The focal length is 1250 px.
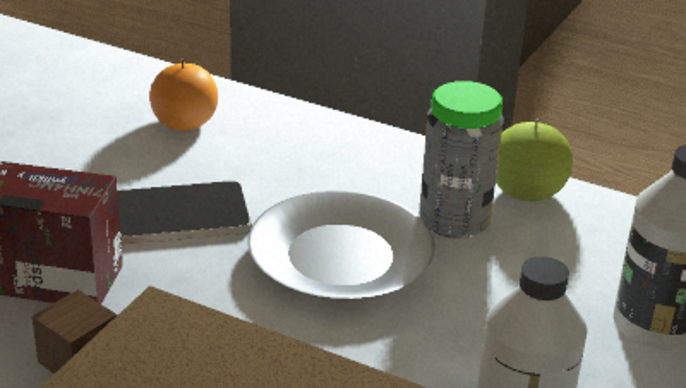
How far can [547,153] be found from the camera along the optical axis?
1.109 meters

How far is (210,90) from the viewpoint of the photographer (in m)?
1.211

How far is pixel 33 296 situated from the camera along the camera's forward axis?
0.996 metres

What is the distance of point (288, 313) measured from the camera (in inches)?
39.35

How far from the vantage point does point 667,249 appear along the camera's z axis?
93.5 cm

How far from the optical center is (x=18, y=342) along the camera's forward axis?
95.4 cm

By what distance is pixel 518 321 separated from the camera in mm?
817

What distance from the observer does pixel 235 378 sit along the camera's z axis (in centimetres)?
85.9
